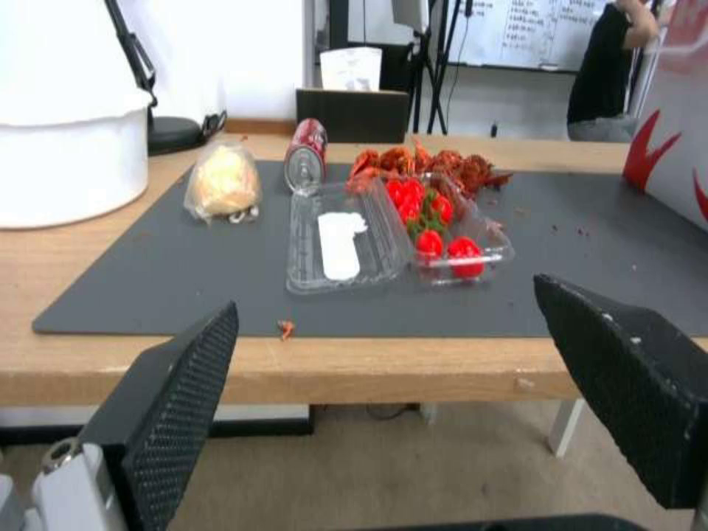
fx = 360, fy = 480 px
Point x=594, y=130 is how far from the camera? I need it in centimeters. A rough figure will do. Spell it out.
two hundred twenty-one centimetres

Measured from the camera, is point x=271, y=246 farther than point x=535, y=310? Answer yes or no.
yes

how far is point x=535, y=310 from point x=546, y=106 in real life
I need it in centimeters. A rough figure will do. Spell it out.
three hundred ten centimetres

